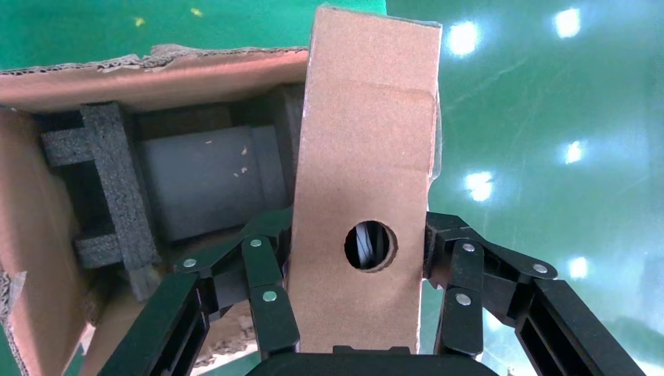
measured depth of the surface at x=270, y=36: 52.8 centimeters
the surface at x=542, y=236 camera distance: 80.0 centimeters
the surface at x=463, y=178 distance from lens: 69.9 centimeters
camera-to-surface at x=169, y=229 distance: 52.9 centimeters
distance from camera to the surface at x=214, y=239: 54.9 centimeters
